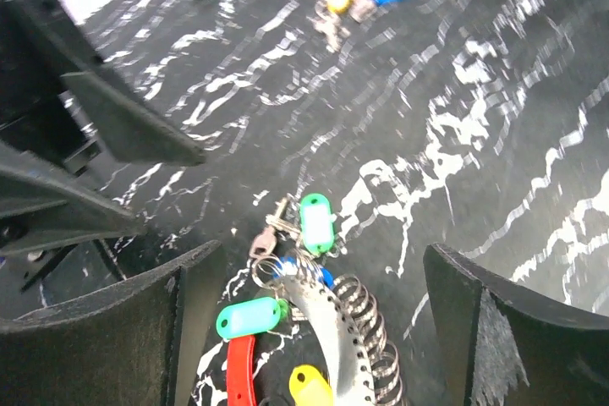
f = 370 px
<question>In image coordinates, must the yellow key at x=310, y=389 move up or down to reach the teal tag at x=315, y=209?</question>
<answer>up</answer>
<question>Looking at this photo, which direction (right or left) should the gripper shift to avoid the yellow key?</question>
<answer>right</answer>
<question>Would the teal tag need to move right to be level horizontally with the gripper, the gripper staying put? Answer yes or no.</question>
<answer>yes</answer>
